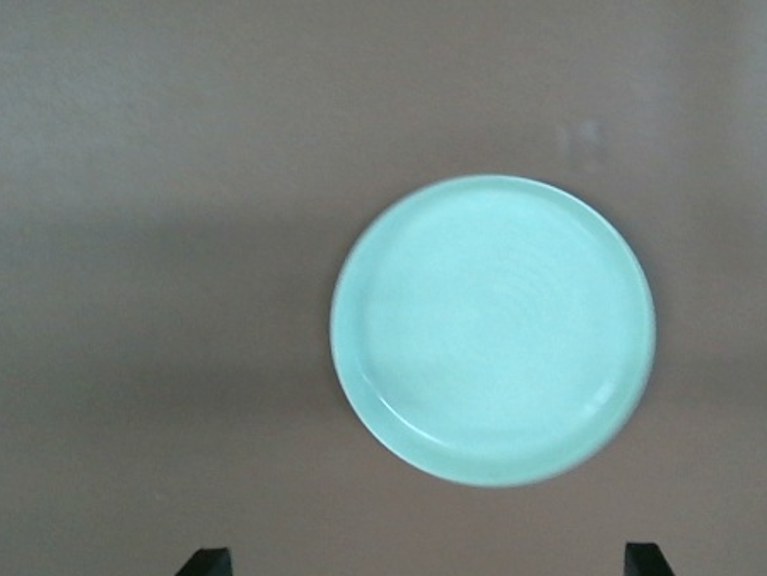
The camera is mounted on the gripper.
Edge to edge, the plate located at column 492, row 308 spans 19.1 centimetres.
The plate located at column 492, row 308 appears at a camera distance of 39.6 centimetres.
